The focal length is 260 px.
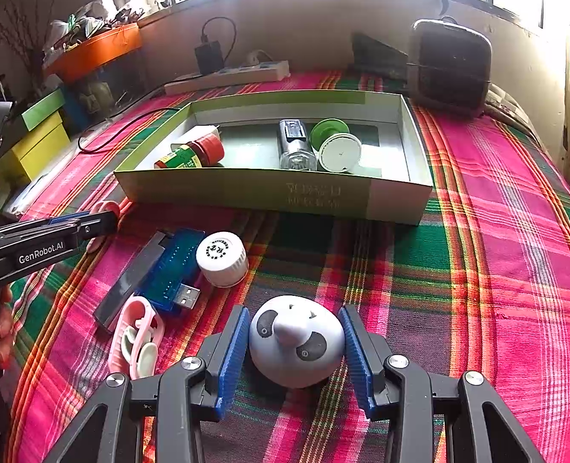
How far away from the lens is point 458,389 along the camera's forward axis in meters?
0.06

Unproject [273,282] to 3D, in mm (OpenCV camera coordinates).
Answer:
(-7, 28, 143)

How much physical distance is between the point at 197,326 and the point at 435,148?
0.839 ft

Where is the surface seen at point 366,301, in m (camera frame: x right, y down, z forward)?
(0.042, 0.036, 0.129)

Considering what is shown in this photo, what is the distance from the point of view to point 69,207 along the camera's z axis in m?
0.24

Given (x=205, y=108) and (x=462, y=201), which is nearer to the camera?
(x=462, y=201)

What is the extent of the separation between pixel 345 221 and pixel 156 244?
0.414 ft

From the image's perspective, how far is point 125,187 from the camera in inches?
7.80

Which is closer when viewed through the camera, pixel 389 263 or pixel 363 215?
pixel 389 263

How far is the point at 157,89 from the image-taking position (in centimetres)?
50.1

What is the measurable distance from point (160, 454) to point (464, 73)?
1.360 feet

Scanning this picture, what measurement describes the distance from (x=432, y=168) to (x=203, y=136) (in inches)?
7.90

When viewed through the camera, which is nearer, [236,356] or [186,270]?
[236,356]

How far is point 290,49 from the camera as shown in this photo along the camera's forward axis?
457 millimetres

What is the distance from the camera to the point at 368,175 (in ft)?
0.65

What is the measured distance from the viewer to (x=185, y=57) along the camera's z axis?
1.667 feet

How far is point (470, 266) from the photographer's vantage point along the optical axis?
132 millimetres
